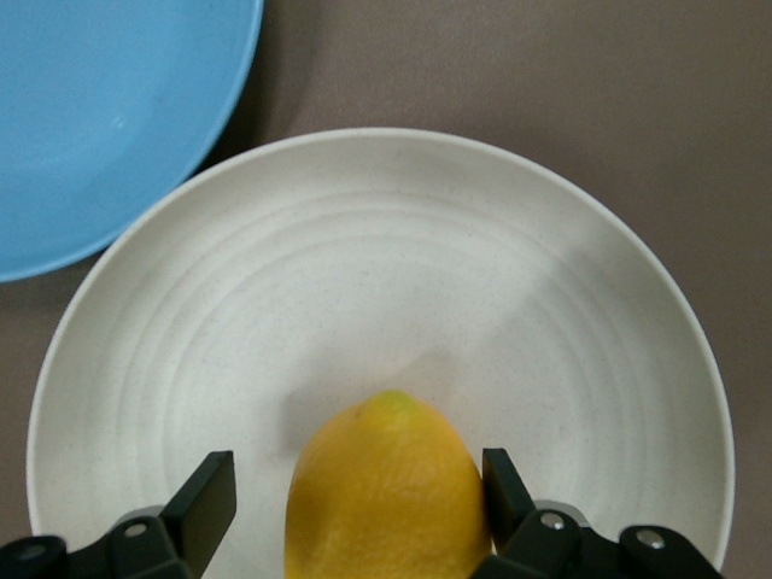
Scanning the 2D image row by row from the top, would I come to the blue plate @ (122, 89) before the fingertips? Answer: Yes.
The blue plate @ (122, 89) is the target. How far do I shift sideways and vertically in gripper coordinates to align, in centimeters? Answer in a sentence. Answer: The in-plane displacement from the gripper axis to the blue plate @ (122, 89) amounts to 8.0 cm left and 12.8 cm up.
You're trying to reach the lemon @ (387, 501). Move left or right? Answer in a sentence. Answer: To grasp the lemon @ (387, 501), the jaws have to slide right.
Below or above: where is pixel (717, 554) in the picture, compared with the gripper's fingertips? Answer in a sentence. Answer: Pixel (717, 554) appears below the gripper's fingertips in the picture.
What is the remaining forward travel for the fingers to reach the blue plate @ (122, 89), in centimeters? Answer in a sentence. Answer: Projected onto the approach axis, the distance from the fingertips to the blue plate @ (122, 89) comes to 0.9 cm.
